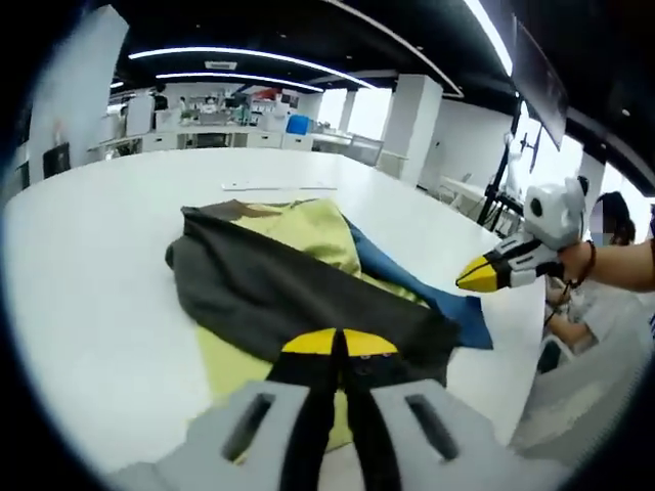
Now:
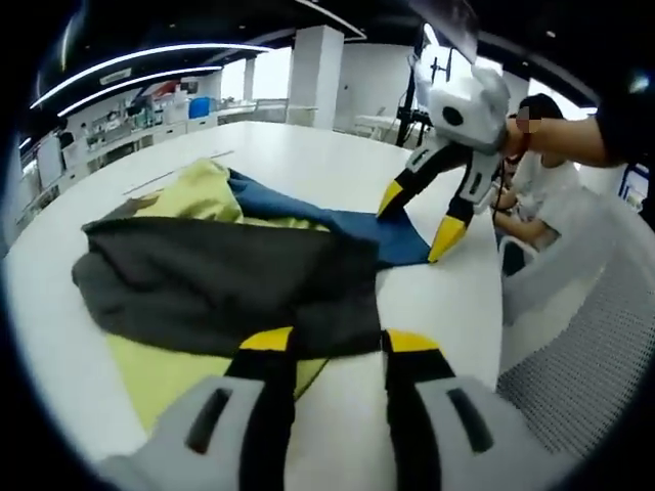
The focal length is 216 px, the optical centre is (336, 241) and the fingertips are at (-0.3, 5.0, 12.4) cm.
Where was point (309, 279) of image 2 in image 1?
[409, 343]
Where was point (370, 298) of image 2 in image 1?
[443, 367]
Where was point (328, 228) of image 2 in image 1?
[429, 305]
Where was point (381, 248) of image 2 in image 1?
[461, 331]
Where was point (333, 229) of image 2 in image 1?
[433, 308]
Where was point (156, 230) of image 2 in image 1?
[279, 256]
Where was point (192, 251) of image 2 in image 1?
[314, 289]
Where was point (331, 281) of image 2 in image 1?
[421, 348]
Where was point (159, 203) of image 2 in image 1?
[277, 226]
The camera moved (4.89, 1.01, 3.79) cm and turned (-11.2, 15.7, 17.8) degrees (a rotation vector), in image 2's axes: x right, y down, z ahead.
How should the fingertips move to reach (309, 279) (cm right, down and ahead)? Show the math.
Match in image 1: (409, 343)
Lens distortion: too large to triangulate
Estimated depth ≈ 13.6 cm
Right of the camera = (x - centre x) · depth / focal length = (309 - 336) · 13.6 / 216 = -1.7 cm
Down from the camera = (y - centre y) · depth / focal length = (279 - 241) · 13.6 / 216 = 2.4 cm
From the fingertips = (right, down, depth) - fingertips = (-1.7, 2.4, 13.6) - (-0.3, 5.0, 12.4) = (-1.4, -2.6, 1.2) cm
Is that point where the fingertips would close? no
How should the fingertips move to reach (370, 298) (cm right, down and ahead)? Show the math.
Match in image 1: (443, 367)
Lens distortion: too large to triangulate
Estimated depth ≈ 14.6 cm
Right of the camera = (x - centre x) · depth / focal length = (370 - 336) · 14.6 / 216 = 2.3 cm
Down from the camera = (y - centre y) · depth / focal length = (298 - 241) · 14.6 / 216 = 3.9 cm
From the fingertips = (right, down, depth) - fingertips = (2.3, 3.9, 14.6) - (-0.3, 5.0, 12.4) = (2.6, -1.1, 2.2) cm
Is that point where the fingertips would close? no
